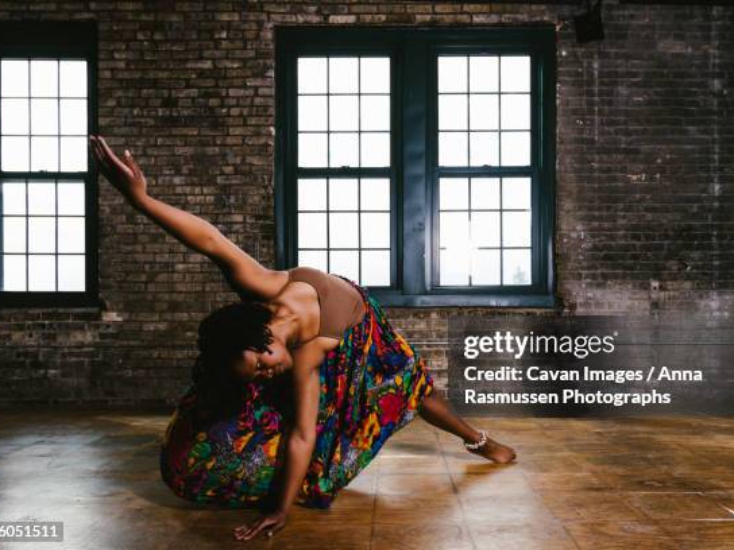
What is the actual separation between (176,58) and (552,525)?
4.75m

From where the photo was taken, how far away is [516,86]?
6.08 m

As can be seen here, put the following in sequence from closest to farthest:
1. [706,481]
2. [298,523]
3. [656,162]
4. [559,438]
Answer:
1. [298,523]
2. [706,481]
3. [559,438]
4. [656,162]

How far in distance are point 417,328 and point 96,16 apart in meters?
3.68

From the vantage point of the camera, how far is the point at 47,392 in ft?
19.4

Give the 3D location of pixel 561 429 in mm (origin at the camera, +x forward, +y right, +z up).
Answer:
(4968, 1348, -1068)

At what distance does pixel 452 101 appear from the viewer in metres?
6.08

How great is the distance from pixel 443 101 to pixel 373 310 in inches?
126

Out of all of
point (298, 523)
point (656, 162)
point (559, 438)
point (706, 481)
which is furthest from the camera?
point (656, 162)

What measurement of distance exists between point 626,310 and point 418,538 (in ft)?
12.4

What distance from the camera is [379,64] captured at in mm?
6089

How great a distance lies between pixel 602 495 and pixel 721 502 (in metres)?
0.49

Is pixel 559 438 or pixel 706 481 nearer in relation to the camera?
pixel 706 481

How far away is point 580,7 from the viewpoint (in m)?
5.87

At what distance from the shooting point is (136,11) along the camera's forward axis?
594 centimetres

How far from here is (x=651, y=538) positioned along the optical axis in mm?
2621

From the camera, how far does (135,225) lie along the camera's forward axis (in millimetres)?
5948

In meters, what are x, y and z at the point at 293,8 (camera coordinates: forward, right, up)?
(5.92, -0.60, 2.19)

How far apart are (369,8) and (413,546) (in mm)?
4601

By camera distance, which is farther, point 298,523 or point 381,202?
point 381,202

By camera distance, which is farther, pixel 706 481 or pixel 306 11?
pixel 306 11

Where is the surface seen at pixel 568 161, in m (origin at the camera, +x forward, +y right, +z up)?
(5.88, 1.65, 0.93)

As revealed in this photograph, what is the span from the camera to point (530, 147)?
607 cm
